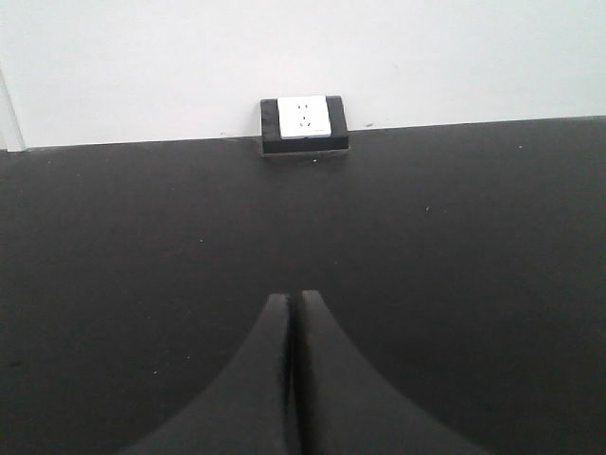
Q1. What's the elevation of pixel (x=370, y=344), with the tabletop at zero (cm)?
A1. About 0.0cm

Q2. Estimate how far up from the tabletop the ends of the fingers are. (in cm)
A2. About 22.5cm

